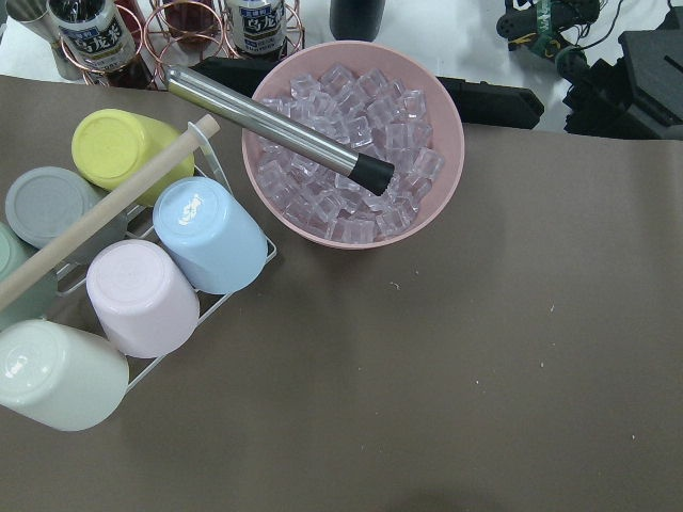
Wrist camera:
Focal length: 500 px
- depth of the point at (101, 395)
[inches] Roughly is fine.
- Roughly 14 inches.
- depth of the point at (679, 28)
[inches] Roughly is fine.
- Roughly 23 inches.
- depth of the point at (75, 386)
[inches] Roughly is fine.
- Roughly 13 inches.
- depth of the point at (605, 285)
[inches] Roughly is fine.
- Roughly 21 inches.
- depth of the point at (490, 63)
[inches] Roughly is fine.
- Roughly 27 inches.
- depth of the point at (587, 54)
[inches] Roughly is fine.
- Roughly 27 inches.
